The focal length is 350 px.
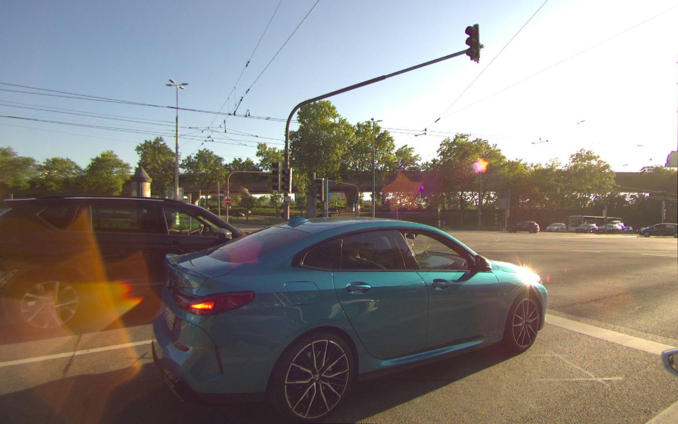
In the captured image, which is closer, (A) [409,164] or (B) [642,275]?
(B) [642,275]

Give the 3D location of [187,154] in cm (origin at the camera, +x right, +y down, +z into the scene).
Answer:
(-3284, -1221, 7416)

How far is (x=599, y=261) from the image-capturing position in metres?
11.5

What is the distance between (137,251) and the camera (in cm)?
469

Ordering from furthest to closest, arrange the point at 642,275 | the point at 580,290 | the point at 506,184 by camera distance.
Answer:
1. the point at 506,184
2. the point at 642,275
3. the point at 580,290

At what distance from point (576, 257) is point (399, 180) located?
66951 millimetres

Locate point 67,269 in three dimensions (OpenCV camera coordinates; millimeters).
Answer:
(-3567, 686, 4519)

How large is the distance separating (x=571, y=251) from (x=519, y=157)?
201 ft

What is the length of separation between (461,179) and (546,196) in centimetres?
1748

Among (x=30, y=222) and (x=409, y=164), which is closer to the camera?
(x=30, y=222)

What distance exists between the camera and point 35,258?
408 centimetres

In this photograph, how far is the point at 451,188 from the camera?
68.7 m

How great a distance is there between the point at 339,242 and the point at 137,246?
3278 millimetres

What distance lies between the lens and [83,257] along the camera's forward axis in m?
4.36

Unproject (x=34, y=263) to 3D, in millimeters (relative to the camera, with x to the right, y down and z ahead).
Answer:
(-3646, 555, 4129)

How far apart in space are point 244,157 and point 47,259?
178ft

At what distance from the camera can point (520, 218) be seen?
7475 cm

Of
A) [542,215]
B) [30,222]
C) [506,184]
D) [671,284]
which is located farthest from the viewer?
[542,215]

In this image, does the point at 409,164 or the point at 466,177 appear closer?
the point at 466,177

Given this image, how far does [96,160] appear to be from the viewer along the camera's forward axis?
7307 centimetres

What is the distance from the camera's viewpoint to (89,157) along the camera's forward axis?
74922 mm

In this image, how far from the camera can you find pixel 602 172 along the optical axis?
256ft

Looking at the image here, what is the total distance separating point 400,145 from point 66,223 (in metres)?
76.9
